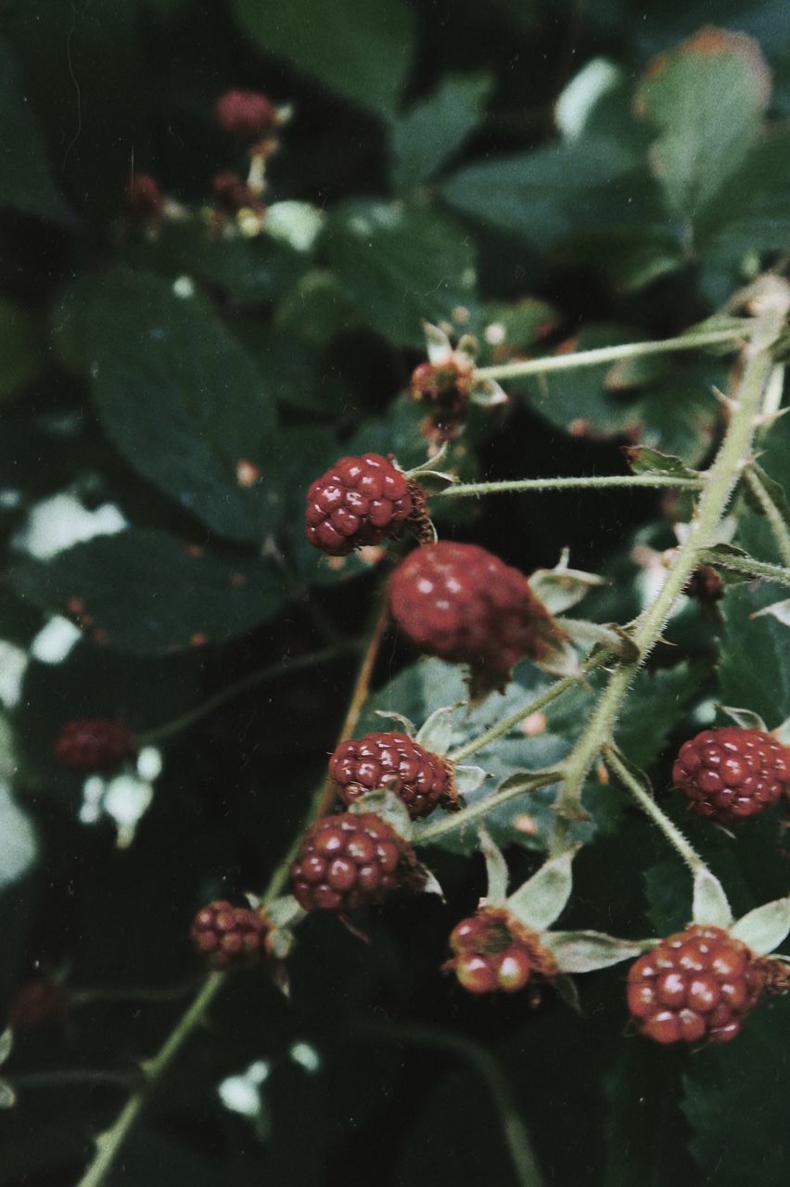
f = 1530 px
Lengthwise, the unripe red blackberry seen at [470, 610] comes in at around sixteen millimetres.
In terms of distance to the camera, between the unripe red blackberry seen at [470, 610] and the green leaf seen at [183, 403] the larger belongs to the green leaf.
